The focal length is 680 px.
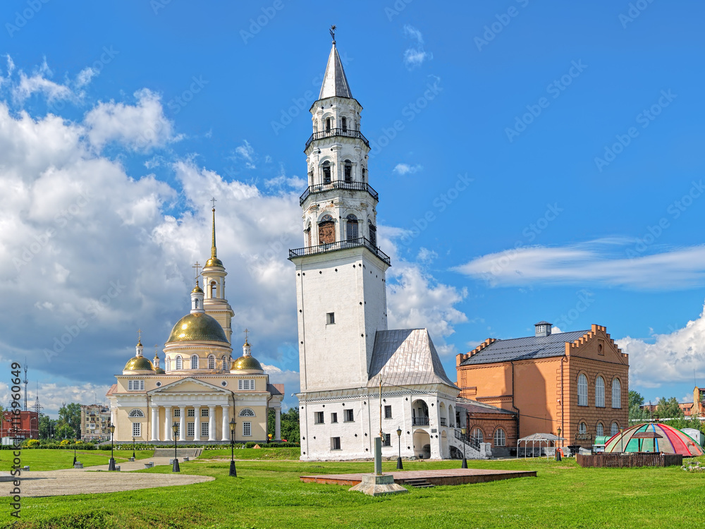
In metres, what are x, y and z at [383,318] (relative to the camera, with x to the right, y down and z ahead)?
(2.42, 4.26, 53.78)

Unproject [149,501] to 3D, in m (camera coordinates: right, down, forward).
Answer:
(-5.77, 6.74, 19.39)

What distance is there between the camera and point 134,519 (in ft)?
56.1

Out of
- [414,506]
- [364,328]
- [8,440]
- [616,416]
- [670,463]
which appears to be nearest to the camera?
[414,506]

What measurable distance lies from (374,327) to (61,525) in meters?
36.9

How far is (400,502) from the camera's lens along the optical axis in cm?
2148

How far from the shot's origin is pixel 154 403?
7881 centimetres

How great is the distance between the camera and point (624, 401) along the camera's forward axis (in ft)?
201

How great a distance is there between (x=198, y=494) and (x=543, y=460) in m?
26.1

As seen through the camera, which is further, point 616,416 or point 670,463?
point 616,416

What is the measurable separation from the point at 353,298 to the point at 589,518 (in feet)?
110

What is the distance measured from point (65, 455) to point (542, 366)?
4057 centimetres

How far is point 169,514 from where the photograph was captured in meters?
18.0

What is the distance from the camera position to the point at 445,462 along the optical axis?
40.9 m

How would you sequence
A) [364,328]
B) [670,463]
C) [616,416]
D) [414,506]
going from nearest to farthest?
[414,506] → [670,463] → [364,328] → [616,416]

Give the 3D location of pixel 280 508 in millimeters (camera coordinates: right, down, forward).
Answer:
(-2151, 7251, 20266)

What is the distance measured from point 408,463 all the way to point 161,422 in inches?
1856

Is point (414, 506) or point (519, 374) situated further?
point (519, 374)

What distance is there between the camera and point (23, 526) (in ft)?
49.7

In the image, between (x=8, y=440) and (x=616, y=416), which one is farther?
(x=8, y=440)

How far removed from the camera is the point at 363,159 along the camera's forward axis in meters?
54.7

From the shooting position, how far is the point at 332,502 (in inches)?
846

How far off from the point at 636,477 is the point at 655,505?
9.01m
